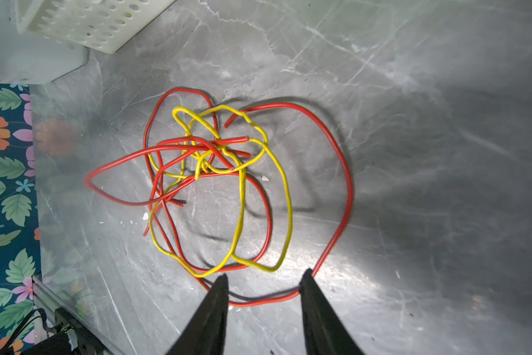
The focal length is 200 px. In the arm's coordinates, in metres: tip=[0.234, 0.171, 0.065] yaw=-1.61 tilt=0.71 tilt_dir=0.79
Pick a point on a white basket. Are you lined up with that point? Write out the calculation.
White basket: pixel (99, 24)
Spot straight below the gripper: (301, 248)
Offset right in the image ≈ -0.214 m
Offset up in the image ≈ 0.200 m
Image right, in the arm's axes = (cos(yaw), sin(yaw)) = (cos(-1.61), sin(-1.61)) = (-0.039, -0.999)
Image up, in the arm's axes = (-sin(yaw), cos(yaw)) = (0.999, -0.039)
Move = offset right × image right + offset up × image up = -0.214 × (-0.039, -0.999) + 0.200 × (0.999, -0.039) = (0.208, 0.206) m
New position = tip + move = (0.234, 0.171) + (0.208, 0.206) = (0.442, 0.377) m
Length of the move = √(0.208² + 0.206²) = 0.293 m
Lined up (within 0.02 m)? 0.293 ≥ 0.02, so no
